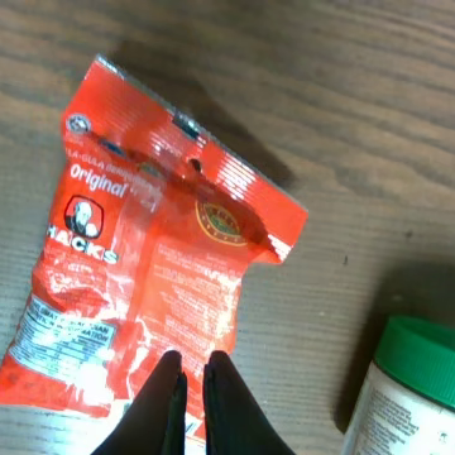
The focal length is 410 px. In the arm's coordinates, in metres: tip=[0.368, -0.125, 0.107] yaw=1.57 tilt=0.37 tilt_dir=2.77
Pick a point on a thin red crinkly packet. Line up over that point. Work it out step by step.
Thin red crinkly packet: pixel (168, 215)
Spot straight below the gripper: (160, 281)
Gap right in the picture ≈ 0.003 m
Gap up in the picture ≈ 0.029 m
Picture right, in the arm's axes = (cos(yaw), sin(yaw)) = (cos(1.57), sin(1.57)) = (0.001, 1.000)
Picture up, in the arm's axes = (-sin(yaw), cos(yaw)) = (-1.000, 0.001)
Move = gap right × picture right + gap up × picture up = 0.003 × (0.001, 1.000) + 0.029 × (-1.000, 0.001) = (-0.029, 0.003) m
Goal = tip + move = (0.368, -0.125) + (-0.029, 0.003) = (0.339, -0.122) m
Length of the move = √((-0.029)² + 0.003²) = 0.029 m
Lined up before moving (within 0.02 m)? 0.029 ≥ 0.02, so no
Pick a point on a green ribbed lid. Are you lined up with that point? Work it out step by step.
Green ribbed lid: pixel (453, 367)
Spot straight below the gripper: (160, 281)
Gap right in the picture ≈ 0.124 m
Gap up in the picture ≈ -0.034 m
Picture right, in the arm's axes = (cos(yaw), sin(yaw)) = (cos(1.57), sin(1.57)) = (0.001, 1.000)
Picture up, in the arm's axes = (-sin(yaw), cos(yaw)) = (-1.000, 0.001)
Move = gap right × picture right + gap up × picture up = 0.124 × (0.001, 1.000) + (-0.034) × (-1.000, 0.001) = (0.034, 0.124) m
Goal = tip + move = (0.368, -0.125) + (0.034, 0.124) = (0.402, -0.001) m
Length of the move = √(0.034² + 0.124²) = 0.129 m
Lined up (within 0.02 m)? 0.129 ≥ 0.02, so no
